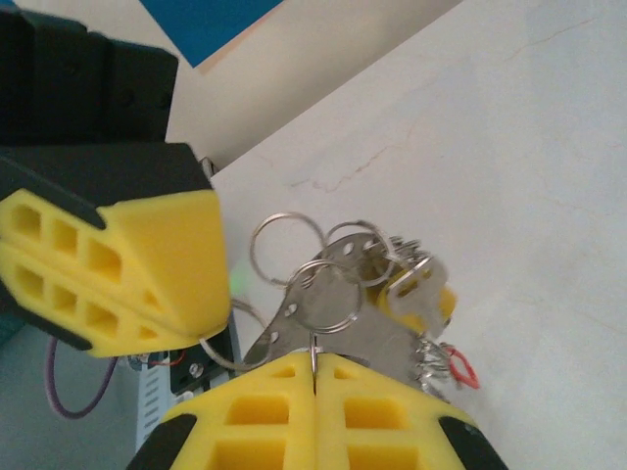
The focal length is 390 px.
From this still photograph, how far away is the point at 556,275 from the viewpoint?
0.266 m

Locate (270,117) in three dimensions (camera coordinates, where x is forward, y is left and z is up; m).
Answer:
(0.647, 0.068, 0.199)

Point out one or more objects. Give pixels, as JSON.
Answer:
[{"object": "flat metal tag", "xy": [343, 338]}, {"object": "small ring", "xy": [328, 299]}]

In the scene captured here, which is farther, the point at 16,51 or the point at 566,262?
the point at 566,262

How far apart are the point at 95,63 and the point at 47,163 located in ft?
0.143

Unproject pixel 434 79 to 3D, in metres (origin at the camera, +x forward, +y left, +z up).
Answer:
(0.475, -0.152, 0.193)

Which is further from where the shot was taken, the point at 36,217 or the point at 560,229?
the point at 560,229

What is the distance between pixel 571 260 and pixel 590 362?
0.072 metres

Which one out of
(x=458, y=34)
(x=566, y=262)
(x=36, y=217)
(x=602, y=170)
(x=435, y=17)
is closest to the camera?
(x=36, y=217)

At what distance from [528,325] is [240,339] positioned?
25.1 centimetres

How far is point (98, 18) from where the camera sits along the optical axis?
1.630 ft

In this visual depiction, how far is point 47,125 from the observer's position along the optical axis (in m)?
0.117

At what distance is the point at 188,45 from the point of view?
0.546 meters

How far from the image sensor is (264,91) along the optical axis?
618 millimetres

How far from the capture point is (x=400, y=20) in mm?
610

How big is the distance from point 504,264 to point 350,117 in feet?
1.002

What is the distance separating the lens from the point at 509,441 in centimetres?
22.4

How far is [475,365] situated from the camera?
25.8cm
